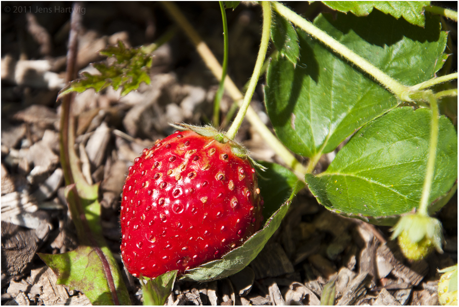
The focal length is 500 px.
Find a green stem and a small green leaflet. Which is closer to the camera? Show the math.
Green stem: at (431, 152), depth: about 9.4 cm
Small green leaflet: at (342, 86), depth: about 11.8 cm
Depths: 9.4 < 11.8
Closer to the camera: green stem
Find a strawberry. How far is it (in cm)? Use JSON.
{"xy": [187, 203], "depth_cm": 9.9}
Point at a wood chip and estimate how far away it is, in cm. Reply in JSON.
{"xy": [403, 268], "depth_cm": 12.1}
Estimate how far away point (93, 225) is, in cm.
12.0
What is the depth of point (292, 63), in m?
0.117
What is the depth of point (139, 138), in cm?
14.3
